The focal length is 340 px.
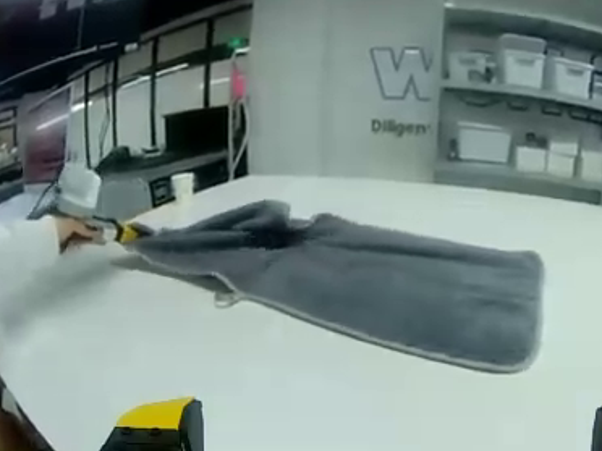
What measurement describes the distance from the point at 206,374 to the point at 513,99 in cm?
283.3

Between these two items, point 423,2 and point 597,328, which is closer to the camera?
point 597,328

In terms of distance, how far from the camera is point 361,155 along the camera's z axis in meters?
2.876

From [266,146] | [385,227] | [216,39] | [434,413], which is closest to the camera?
[434,413]

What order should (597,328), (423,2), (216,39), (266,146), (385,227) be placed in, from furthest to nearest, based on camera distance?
(216,39), (266,146), (423,2), (385,227), (597,328)

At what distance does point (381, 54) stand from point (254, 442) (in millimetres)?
2916

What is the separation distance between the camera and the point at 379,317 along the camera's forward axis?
0.369 metres

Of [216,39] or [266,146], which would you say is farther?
[216,39]

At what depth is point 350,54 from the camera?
2.658m

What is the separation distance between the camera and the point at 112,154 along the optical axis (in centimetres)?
256.9

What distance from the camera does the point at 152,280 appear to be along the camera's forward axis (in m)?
0.517

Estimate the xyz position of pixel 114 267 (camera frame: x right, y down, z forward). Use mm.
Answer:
(-361, 69, 579)

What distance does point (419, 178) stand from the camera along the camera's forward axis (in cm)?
272.3

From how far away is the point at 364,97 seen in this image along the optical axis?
2.725 meters

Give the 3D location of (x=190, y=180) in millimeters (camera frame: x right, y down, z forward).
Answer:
(-342, -139, 1003)

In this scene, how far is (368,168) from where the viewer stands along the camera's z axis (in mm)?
2881

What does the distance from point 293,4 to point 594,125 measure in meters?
2.782

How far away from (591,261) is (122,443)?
0.709 m

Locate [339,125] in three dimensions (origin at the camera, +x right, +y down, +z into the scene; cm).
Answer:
(29.9, -86.7, 286.7)

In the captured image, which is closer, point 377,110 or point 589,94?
point 589,94

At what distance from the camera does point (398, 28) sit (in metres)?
2.446

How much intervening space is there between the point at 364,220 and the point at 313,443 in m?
0.572

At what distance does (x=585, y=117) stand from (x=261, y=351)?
2998mm
